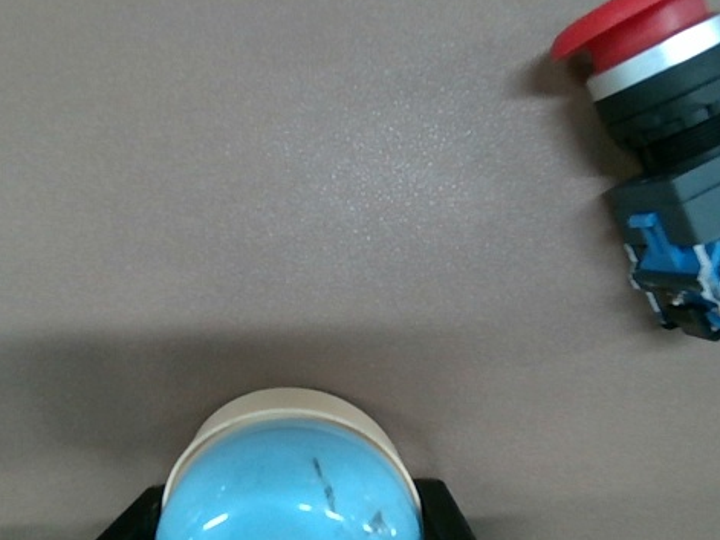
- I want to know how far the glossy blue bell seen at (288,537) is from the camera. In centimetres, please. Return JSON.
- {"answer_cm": 11.2}
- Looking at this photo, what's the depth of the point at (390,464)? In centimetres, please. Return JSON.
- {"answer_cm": 12.9}
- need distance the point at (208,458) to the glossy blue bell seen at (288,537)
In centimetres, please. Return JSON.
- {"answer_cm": 2.4}
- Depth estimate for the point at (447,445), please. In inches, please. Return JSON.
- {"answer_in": 5.8}
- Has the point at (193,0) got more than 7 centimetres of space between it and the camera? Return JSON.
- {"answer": true}
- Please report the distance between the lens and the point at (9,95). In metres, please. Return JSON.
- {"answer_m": 0.139}
